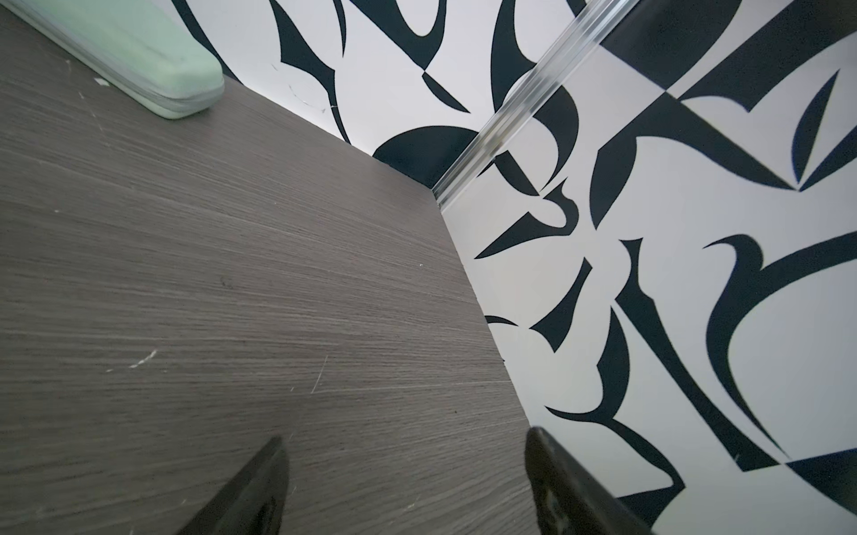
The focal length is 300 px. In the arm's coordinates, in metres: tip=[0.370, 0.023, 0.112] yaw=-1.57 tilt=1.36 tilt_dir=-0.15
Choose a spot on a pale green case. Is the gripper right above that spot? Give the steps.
Pale green case: pixel (139, 56)
Going straight down, the gripper lands at: (295, 509)
Error right in the image ≈ -0.196 m
Error up in the image ≈ 0.217 m
Image right, in the arm's axes = (cos(yaw), sin(yaw)) = (cos(-1.57), sin(-1.57)) = (0.001, -1.000)
Image up, in the arm's axes = (-sin(yaw), cos(yaw)) = (1.000, 0.001)
Move = error right × image right + error up × image up = -0.196 × (0.001, -1.000) + 0.217 × (1.000, 0.001) = (0.217, 0.196) m
Target = tip + move = (0.370, 0.023) + (0.217, 0.196) = (0.587, 0.219) m
Length of the move = √(0.217² + 0.196²) = 0.292 m
Lined up (within 0.02 m)? 0.292 ≥ 0.02, so no
